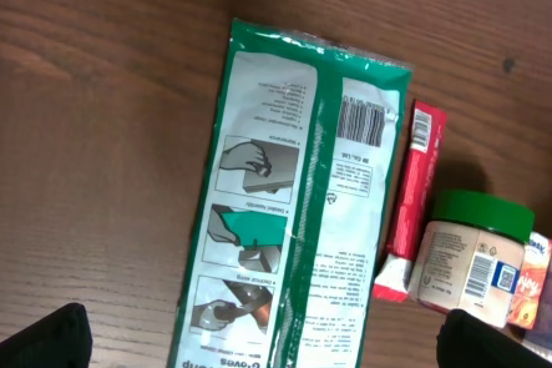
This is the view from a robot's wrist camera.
(1) Which direction, left or right, in the image should the packet at x=264, y=351 be carried to place it onto the barcode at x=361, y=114?
Solution: Right
(2) To check whether a tray fits between them, you run a ruler from the barcode toward the packet at x=264, y=351. Which way in the picture does it point, right or left?
Solution: Left
(3) If the photo were rotated 90 degrees clockwise, which would be further left: the packet at x=264, y=351 or the barcode?
Solution: The packet
